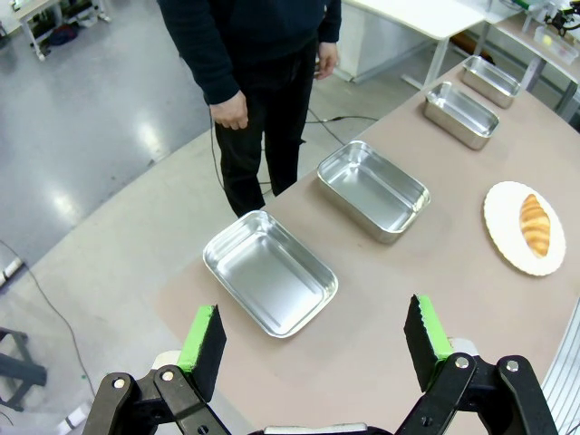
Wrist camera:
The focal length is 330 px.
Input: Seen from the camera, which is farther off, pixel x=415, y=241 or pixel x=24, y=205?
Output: pixel x=24, y=205
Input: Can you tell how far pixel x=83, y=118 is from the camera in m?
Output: about 2.03 m
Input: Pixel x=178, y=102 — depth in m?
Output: about 2.08 m
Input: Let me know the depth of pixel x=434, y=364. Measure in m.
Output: about 0.09 m
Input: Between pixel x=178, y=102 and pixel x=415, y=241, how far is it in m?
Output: about 2.01 m
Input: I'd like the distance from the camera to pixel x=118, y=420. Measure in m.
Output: about 0.07 m
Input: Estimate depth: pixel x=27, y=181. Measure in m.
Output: about 1.74 m
